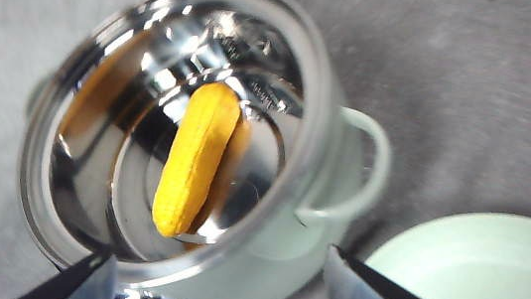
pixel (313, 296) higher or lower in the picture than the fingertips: Lower
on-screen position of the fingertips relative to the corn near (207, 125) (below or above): Below
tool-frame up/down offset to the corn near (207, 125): Down by 0.025 m
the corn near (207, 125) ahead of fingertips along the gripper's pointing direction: 0.233 m
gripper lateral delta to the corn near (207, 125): Left by 0.010 m
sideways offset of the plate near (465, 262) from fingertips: Right by 0.171 m
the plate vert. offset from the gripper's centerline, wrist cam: Down by 0.101 m
